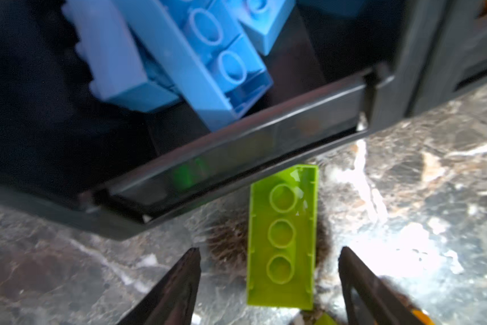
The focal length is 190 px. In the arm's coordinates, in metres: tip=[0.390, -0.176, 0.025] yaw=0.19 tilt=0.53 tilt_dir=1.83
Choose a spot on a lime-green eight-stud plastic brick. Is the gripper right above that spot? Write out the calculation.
Lime-green eight-stud plastic brick: at (283, 194)
Going straight down, the gripper lands at: (265, 258)
Gap right in the image ≈ 0.009 m
Gap up in the image ≈ 0.030 m
Image right, in the arm's axes = (cos(yaw), sin(yaw)) = (cos(0.19), sin(0.19)) = (0.982, 0.189)
Image up, in the arm's axes = (-sin(yaw), cos(yaw)) = (-0.189, 0.982)
Move = gap right * image right + gap up * image up = 0.009 * (0.982, 0.189) + 0.030 * (-0.189, 0.982) = (0.003, 0.031) m
Target = tip + move = (0.390, -0.176) + (0.003, 0.031) = (0.393, -0.145) m
Distance to move = sqrt(0.003^2 + 0.031^2) = 0.031 m
Lined up (within 0.02 m)? 0.031 >= 0.02, so no
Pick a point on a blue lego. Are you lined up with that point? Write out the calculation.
Blue lego: at (181, 19)
Going straight down, the gripper lands at: (265, 258)
Gap right in the image ≈ -0.032 m
Gap up in the image ≈ 0.095 m
Image right, in the arm's axes = (cos(yaw), sin(yaw)) = (cos(0.19), sin(0.19)) = (0.982, 0.189)
Image up, in the arm's axes = (-sin(yaw), cos(yaw)) = (-0.189, 0.982)
Move = gap right * image right + gap up * image up = -0.032 * (0.982, 0.189) + 0.095 * (-0.189, 0.982) = (-0.049, 0.087) m
Target = tip + move = (0.390, -0.176) + (-0.049, 0.087) = (0.341, -0.089) m
Distance to move = sqrt((-0.049)^2 + 0.087^2) = 0.100 m
Lined up (within 0.02 m)? 0.100 >= 0.02, so no
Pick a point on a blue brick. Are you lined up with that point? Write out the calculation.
Blue brick: at (120, 85)
Going straight down, the gripper lands at: (265, 258)
Gap right in the image ≈ -0.055 m
Gap up in the image ≈ 0.073 m
Image right, in the arm's axes = (cos(yaw), sin(yaw)) = (cos(0.19), sin(0.19)) = (0.982, 0.189)
Image up, in the arm's axes = (-sin(yaw), cos(yaw)) = (-0.189, 0.982)
Move = gap right * image right + gap up * image up = -0.055 * (0.982, 0.189) + 0.073 * (-0.189, 0.982) = (-0.068, 0.061) m
Target = tip + move = (0.390, -0.176) + (-0.068, 0.061) = (0.322, -0.115) m
Distance to move = sqrt((-0.068)^2 + 0.061^2) = 0.091 m
Lined up (within 0.02 m)? 0.091 >= 0.02, so no
